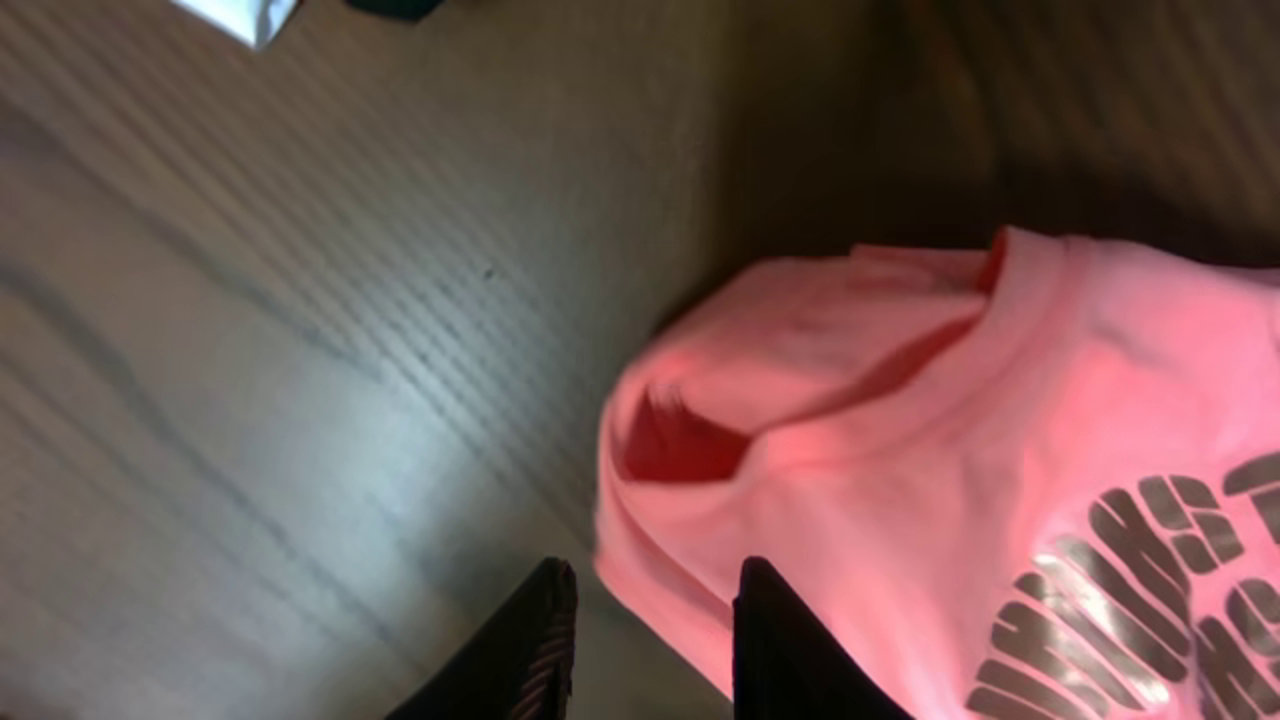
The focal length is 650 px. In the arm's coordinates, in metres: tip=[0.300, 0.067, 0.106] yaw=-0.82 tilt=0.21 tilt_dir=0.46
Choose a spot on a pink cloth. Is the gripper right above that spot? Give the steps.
Pink cloth: at (967, 429)
Going straight down, the gripper lands at: (620, 379)
Gap right in the image ≈ 0.101 m
Gap up in the image ≈ -0.009 m
Image right, in the arm's axes = (cos(yaw), sin(yaw)) = (cos(-0.82), sin(-0.82)) = (0.682, -0.731)
Image up, in the arm's axes = (-sin(yaw), cos(yaw)) = (0.731, 0.682)
Move = gap right × image right + gap up × image up = 0.101 × (0.682, -0.731) + (-0.009) × (0.731, 0.682) = (0.062, -0.080) m
New position = tip + move = (0.300, 0.067) + (0.062, -0.080) = (0.362, -0.013) m
Distance to move = √(0.062² + (-0.080)²) = 0.101 m
Lined up (within 0.02 m)? 0.101 ≥ 0.02, so no
